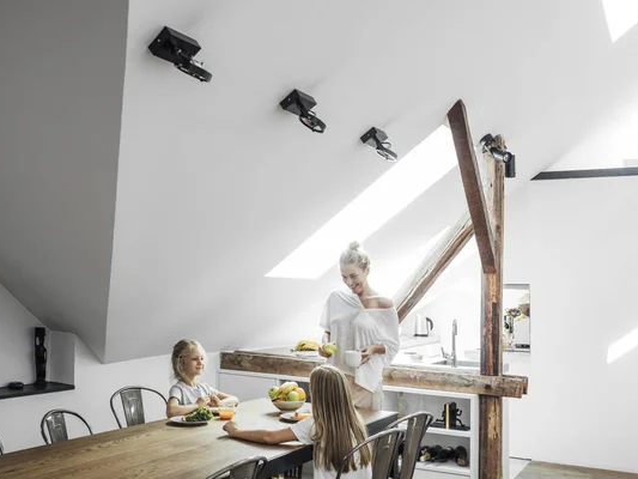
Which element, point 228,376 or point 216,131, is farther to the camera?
point 228,376

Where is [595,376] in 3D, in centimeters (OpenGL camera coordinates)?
(249, -123, -624)

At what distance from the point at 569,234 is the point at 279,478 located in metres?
3.76

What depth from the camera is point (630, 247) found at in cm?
618

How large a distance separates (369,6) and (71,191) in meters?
1.44

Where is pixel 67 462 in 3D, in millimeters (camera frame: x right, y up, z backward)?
(-942, -837, -2616)

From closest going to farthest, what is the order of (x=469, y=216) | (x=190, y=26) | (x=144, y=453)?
(x=190, y=26), (x=144, y=453), (x=469, y=216)

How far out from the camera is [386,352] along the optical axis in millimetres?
3889

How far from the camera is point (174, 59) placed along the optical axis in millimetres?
2294

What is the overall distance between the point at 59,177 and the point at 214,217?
82cm

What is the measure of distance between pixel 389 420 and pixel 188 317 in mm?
1551

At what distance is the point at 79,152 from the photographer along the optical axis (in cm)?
270

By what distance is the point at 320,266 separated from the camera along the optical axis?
5.28m

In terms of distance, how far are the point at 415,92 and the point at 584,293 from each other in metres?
3.49

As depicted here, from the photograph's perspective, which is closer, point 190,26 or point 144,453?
point 190,26

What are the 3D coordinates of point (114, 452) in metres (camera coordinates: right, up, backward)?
(-0.82, -0.85, -2.80)

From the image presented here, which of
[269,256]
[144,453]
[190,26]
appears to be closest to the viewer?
[190,26]

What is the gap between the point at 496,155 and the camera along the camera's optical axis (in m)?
4.96

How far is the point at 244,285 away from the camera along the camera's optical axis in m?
4.47

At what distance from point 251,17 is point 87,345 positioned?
2634 millimetres

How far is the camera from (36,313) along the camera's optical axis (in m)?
4.18

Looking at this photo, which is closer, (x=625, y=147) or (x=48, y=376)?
(x=48, y=376)

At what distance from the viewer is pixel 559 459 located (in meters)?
6.30
